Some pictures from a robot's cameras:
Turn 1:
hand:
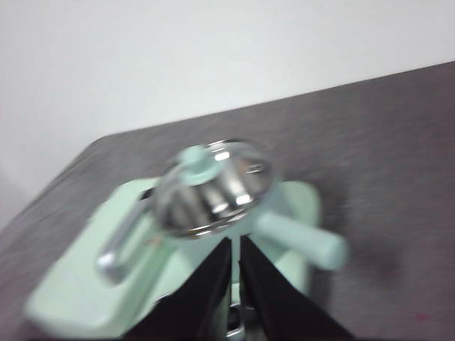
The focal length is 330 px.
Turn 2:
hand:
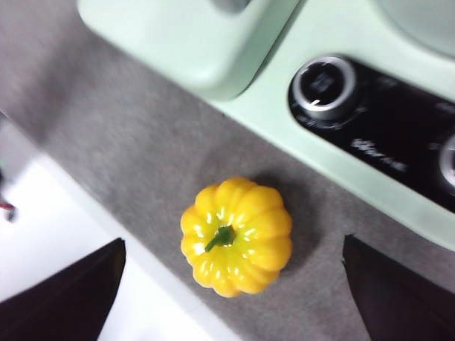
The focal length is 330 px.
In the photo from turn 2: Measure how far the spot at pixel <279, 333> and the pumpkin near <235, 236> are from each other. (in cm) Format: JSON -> {"value_cm": 9.0}
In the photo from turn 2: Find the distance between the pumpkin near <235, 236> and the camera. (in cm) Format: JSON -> {"value_cm": 22.3}
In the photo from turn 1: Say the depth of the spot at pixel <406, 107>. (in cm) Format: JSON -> {"value_cm": 58.1}
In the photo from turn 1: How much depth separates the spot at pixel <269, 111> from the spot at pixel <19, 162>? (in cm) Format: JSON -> {"value_cm": 58.3}
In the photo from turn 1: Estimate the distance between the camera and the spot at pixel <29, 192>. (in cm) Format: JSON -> {"value_cm": 138.6}
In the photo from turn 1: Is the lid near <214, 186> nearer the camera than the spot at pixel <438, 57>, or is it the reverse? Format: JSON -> {"value": "lid near <214, 186>"}
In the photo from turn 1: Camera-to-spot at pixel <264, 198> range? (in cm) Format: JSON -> {"value_cm": 33.6}
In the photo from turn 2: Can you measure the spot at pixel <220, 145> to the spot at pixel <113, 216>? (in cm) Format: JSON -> {"value_cm": 13.1}
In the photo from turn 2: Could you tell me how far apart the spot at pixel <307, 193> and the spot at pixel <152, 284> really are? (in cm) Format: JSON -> {"value_cm": 16.1}
